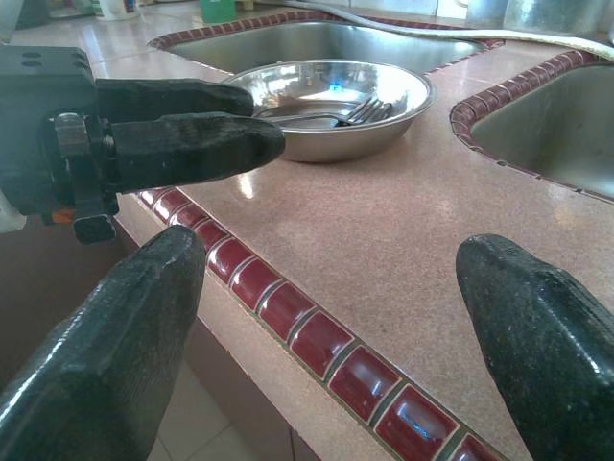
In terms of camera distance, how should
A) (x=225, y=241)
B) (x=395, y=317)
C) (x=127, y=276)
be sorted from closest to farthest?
(x=127, y=276) → (x=395, y=317) → (x=225, y=241)

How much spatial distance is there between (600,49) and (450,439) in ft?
1.52

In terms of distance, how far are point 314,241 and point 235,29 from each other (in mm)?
607

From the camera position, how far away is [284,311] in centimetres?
14.2

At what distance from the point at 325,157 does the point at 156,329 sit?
0.16 m

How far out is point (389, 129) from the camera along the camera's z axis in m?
0.21

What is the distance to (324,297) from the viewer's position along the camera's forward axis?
0.475 feet

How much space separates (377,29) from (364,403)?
0.63 meters

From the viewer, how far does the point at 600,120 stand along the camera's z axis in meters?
0.43

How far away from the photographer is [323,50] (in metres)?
0.71

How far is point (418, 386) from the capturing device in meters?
0.12

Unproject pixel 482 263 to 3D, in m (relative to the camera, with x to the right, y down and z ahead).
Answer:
(0.040, 0.009, 0.087)

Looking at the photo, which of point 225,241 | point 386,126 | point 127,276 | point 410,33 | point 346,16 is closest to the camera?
point 127,276

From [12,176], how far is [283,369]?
0.11 meters

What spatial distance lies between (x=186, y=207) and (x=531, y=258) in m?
0.16

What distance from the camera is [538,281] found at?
0.228 feet

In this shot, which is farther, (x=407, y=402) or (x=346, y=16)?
(x=346, y=16)

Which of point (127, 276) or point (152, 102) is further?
point (152, 102)

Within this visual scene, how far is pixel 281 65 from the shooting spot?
0.30 m

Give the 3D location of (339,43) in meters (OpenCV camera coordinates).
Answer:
(0.059, -0.322, 0.686)

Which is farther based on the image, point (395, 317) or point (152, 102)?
point (152, 102)

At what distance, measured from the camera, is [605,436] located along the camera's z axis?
5.5cm

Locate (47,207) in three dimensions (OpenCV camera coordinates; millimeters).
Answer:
(-91, -6, 135)
